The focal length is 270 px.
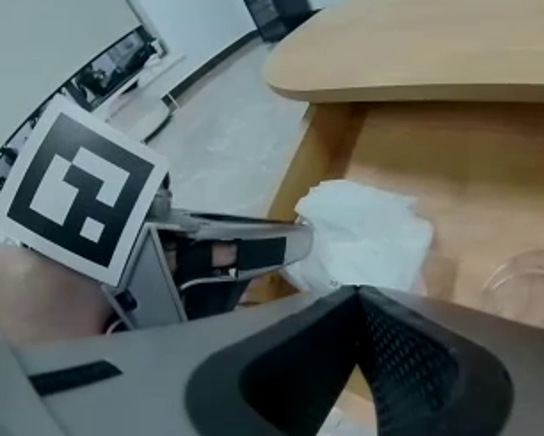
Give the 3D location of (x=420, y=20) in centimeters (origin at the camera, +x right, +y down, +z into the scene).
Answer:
(15.7, -22.2, 21.5)

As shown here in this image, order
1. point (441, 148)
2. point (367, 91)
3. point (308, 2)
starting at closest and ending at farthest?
point (367, 91) → point (441, 148) → point (308, 2)

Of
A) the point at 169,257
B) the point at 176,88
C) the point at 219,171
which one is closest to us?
the point at 169,257

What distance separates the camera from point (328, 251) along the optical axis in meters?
0.215

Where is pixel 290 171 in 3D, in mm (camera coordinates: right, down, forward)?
(19, -48, 284)

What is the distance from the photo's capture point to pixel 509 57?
0.388 feet

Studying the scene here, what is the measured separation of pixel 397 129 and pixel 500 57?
15.5 centimetres

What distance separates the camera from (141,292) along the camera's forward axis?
0.462 feet

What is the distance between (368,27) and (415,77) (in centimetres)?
16.9

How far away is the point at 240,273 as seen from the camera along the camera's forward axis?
0.176 metres

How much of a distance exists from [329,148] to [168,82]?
2710mm

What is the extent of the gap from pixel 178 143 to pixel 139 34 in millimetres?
1530

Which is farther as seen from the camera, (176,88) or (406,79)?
(176,88)

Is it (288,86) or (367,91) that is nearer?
(367,91)

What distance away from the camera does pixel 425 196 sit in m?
0.233

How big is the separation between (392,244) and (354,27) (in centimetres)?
29.1

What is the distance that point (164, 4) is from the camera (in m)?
2.107

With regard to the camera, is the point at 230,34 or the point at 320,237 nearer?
the point at 320,237

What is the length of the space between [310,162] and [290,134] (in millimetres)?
818

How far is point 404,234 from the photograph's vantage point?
0.197 metres

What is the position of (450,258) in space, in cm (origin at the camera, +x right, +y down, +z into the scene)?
(15.1, 4.3, 20.2)

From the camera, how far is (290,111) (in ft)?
3.907

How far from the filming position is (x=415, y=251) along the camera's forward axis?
0.190 m
